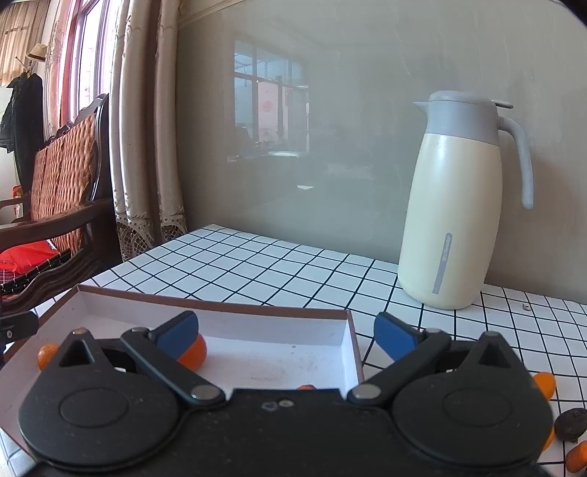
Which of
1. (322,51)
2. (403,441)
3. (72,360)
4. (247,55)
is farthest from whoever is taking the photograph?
(247,55)

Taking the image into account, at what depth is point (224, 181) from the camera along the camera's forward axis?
604 millimetres

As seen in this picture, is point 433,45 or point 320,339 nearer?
point 320,339

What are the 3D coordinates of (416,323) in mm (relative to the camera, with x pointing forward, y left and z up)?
(298, -157, -90)

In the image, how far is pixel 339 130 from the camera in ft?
1.445

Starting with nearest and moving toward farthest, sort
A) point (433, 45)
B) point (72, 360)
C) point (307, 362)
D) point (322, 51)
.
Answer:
point (72, 360), point (307, 362), point (433, 45), point (322, 51)

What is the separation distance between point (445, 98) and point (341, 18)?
0.913 ft

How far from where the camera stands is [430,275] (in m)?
0.309

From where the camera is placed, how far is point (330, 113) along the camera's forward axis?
1.433ft

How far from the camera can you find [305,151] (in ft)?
1.594

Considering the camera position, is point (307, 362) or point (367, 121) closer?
point (307, 362)

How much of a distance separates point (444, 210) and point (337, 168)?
231 millimetres

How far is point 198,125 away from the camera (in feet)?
1.945

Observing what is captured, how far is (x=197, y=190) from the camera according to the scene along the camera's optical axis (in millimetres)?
655

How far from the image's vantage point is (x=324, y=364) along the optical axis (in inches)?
9.59

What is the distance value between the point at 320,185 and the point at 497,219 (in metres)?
0.313

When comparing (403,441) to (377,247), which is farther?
(377,247)

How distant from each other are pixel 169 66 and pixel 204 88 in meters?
0.107

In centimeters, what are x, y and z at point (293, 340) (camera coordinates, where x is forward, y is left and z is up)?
(26.7, -0.7, -9.3)

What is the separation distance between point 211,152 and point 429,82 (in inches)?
19.08

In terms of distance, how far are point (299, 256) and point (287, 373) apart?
10.18 inches

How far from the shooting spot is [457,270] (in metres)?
0.286

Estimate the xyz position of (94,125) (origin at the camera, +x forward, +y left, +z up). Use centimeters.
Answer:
(61.7, 58.6, 37.8)
